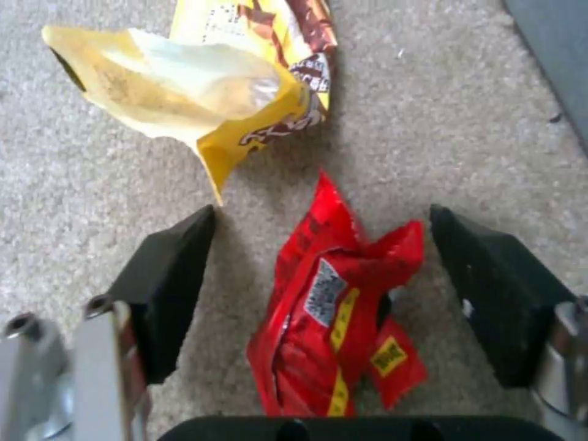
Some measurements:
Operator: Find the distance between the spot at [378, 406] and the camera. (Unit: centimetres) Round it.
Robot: 11 cm
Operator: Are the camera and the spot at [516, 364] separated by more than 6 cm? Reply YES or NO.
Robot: YES
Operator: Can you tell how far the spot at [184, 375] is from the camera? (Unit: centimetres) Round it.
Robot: 12 cm
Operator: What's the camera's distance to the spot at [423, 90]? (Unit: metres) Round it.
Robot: 0.14 m
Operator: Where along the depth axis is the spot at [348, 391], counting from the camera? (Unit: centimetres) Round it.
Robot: 10 cm
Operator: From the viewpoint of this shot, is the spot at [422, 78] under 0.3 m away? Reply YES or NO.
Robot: YES
